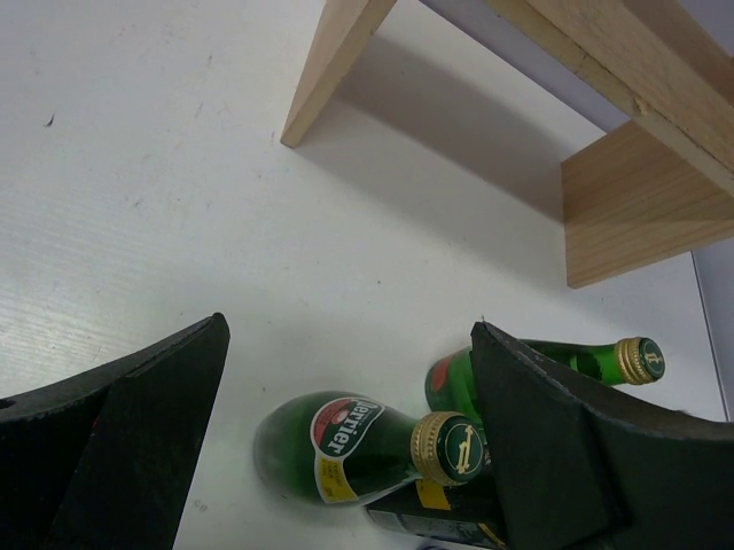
Q1. Give the 3D distance separating the spot at pixel (489, 360) and the spot at pixel (502, 495). I need it in cm. No need to be exact. Digits only.
A1. 4

Q2. How far back from the lens is the spot at pixel (553, 513), in cm? No need to be exact. Digits only.
A2. 8

Q3. Compute the depth of the spot at pixel (579, 360) in camera coordinates. I need it in cm. No need to be exact. Digits only.
A3. 29

Q4. Depth estimate for the spot at pixel (489, 360), please. I need it in cm. No need to be exact. Digits only.
A4. 13

Q5. how far between the spot at pixel (96, 101) and the spot at pixel (700, 236)
I need it in cm. No need to be exact. Digits only.
A5. 55

Q6. I'd like the distance from the camera to the spot at pixel (96, 101). I need it in cm. No need to be exact. Digits only.
A6. 33

Q7. farther from camera: the spot at pixel (700, 236) than the spot at pixel (502, 495)?
A7. yes

Q8. is the spot at pixel (341, 123) closer than 20 centimeters to the camera
A8. no

